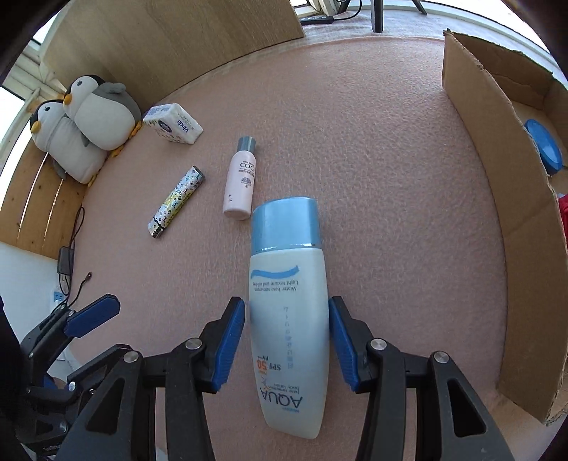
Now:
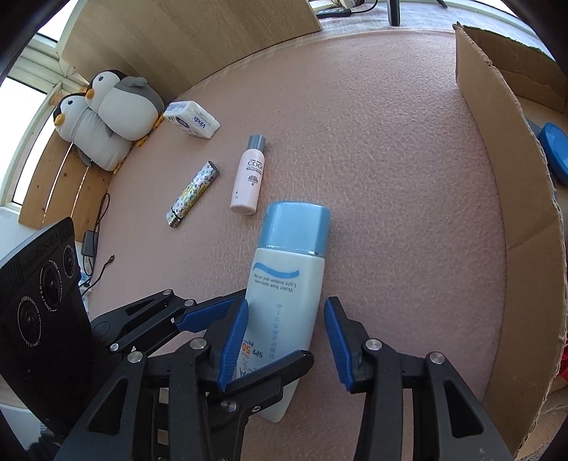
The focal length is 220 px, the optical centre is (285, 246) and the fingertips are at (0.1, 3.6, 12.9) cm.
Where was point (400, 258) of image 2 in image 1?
[407, 253]
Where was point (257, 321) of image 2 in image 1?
[267, 331]
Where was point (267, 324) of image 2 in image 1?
[278, 332]
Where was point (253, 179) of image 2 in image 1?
[246, 181]
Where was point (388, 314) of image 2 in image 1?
[401, 309]
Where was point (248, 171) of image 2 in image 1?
[241, 173]
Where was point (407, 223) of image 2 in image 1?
[409, 218]
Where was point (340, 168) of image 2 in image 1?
[337, 168]
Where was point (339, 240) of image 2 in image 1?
[344, 240]
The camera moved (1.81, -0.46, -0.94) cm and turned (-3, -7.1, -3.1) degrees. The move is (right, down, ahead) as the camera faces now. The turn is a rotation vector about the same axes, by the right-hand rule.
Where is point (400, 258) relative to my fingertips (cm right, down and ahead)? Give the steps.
Match in image 1: (407, 253)
Lens distortion: large, but it mostly cancels out here
With the camera's turn undone = (407, 253) rotated by (3, 7.1, 3.1) degrees = (445, 249)
Parallax in x = 445 - 400 = 45 px
Pixels from centre = 445 - 285 = 160 px
Depth = (focal length * move right - pixels from centre * move ahead) / parallax = (220 * 1.81 - 160 * (-0.94)) / 45 = (398.2 - (-150.4)) / 45 = 548.6 / 45 = 12.2 cm
Right of the camera ≈ 7.1 cm
Down from the camera ≈ 0.7 cm
Offset = (right, down, depth) - fingertips = (7.1, 0.7, 12.2) - (0.1, 3.6, 12.9) = (7.0, -2.9, -0.7) cm
Between the fingers? no
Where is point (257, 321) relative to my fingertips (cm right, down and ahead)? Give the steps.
Match in image 1: (267, 331)
Lens distortion: small
With the camera's turn undone = (267, 331) rotated by (3, 7.1, 3.1) degrees = (290, 317)
Parallax in x = 290 - 257 = 33 px
Pixels from centre = 290 - 285 = 5 px
Depth = (focal length * move right - pixels from centre * move ahead) / parallax = (220 * 1.81 - 5 * (-0.94)) / 33 = (398.2 - (-4.7)) / 33 = 402.9 / 33 = 12.2 cm
Right of the camera ≈ -1.6 cm
Down from the camera ≈ 4.4 cm
Offset = (right, down, depth) - fingertips = (-1.6, 4.4, 12.2) - (0.1, 3.6, 12.9) = (-1.7, 0.8, -0.7) cm
Between the fingers? yes
